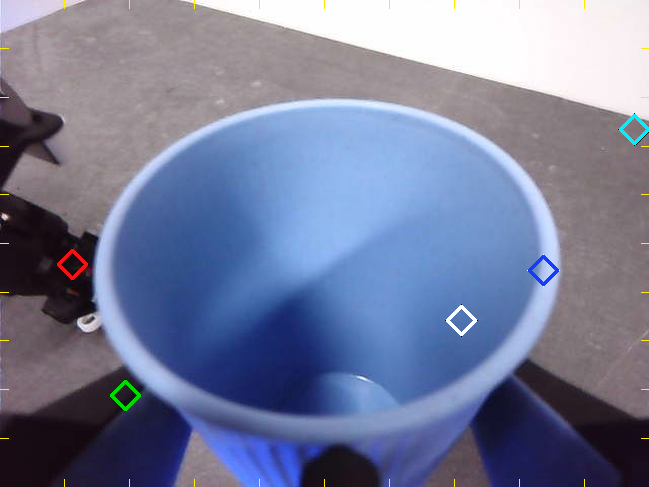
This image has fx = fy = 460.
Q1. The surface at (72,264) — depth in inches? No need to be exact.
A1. approx. 14 inches

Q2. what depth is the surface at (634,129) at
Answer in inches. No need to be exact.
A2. approx. 25 inches

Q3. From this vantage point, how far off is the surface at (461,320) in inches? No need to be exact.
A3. approx. 4 inches

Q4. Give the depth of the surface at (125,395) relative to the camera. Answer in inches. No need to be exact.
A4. approx. 3 inches

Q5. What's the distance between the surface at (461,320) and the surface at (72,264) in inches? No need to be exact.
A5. approx. 13 inches

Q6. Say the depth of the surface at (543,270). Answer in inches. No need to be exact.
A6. approx. 3 inches

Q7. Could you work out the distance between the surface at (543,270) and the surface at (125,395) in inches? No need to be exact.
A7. approx. 3 inches

